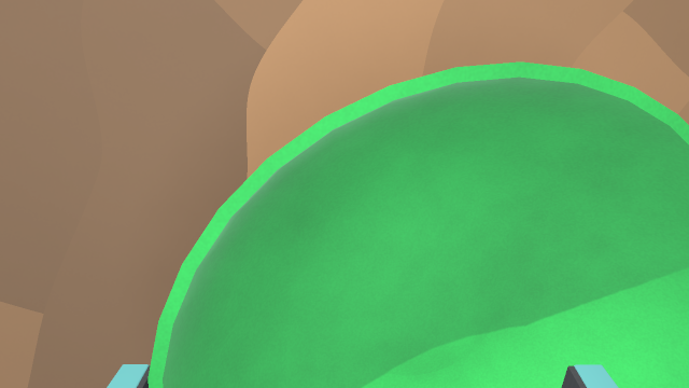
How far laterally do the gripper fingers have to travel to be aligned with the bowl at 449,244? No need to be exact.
32 mm to the right, approximately.

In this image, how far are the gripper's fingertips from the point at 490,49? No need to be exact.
roughly 108 mm

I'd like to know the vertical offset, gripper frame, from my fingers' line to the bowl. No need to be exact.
Move 12 mm up.

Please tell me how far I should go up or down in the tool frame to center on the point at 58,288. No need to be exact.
A correction of 7 mm up.

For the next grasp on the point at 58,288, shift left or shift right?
The point at 58,288? left.

